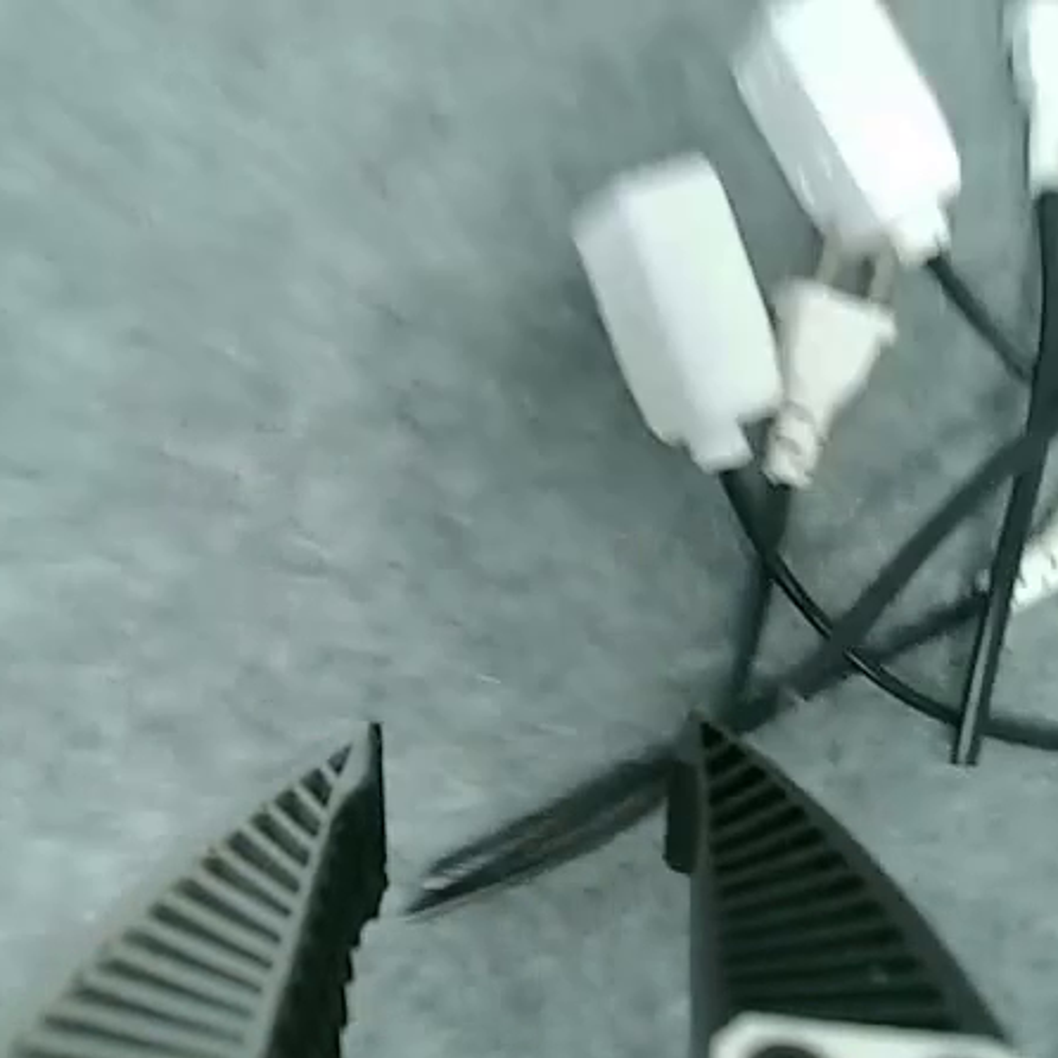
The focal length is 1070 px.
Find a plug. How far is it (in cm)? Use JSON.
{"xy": [660, 247], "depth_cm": 20.1}
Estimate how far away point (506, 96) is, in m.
0.24
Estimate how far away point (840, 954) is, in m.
0.09
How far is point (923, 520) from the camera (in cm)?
23.0
